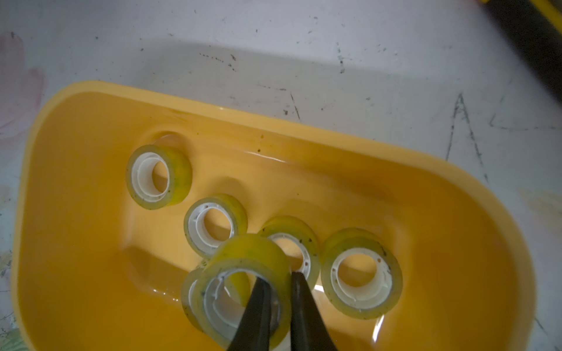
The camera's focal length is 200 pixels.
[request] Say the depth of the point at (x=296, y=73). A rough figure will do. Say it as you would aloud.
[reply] fourteen centimetres
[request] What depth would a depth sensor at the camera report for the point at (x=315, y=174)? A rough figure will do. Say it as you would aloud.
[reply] fourteen centimetres
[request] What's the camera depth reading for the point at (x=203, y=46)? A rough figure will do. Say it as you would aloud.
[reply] sixteen centimetres
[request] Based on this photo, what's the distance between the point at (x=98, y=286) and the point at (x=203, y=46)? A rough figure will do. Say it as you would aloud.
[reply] twenty centimetres
